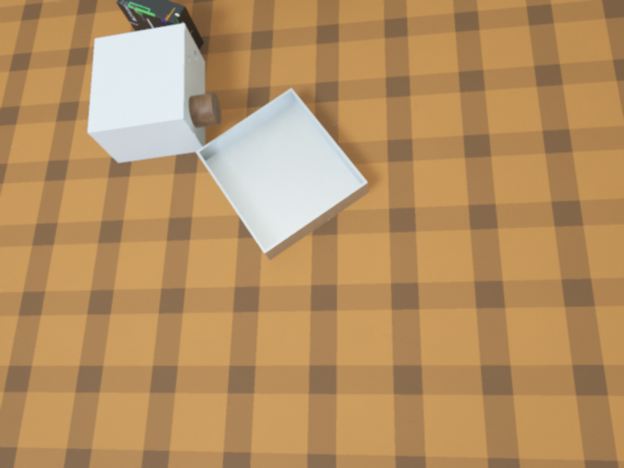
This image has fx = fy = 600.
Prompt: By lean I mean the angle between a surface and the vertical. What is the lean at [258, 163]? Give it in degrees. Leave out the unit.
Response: 90

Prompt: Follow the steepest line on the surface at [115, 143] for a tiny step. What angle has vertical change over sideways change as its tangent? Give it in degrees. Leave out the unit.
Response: 90

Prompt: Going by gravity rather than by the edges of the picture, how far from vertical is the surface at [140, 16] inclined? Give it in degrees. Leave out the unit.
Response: 1

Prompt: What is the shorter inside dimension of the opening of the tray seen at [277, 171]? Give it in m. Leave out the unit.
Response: 0.084

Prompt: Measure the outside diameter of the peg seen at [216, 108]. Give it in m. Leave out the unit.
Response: 0.024

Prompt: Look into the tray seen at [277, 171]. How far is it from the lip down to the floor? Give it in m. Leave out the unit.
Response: 0.015

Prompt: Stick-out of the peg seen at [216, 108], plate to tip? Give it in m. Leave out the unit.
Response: 0.018

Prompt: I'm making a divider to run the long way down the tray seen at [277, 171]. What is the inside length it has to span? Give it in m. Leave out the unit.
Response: 0.097

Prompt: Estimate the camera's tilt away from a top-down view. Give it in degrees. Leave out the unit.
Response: 22

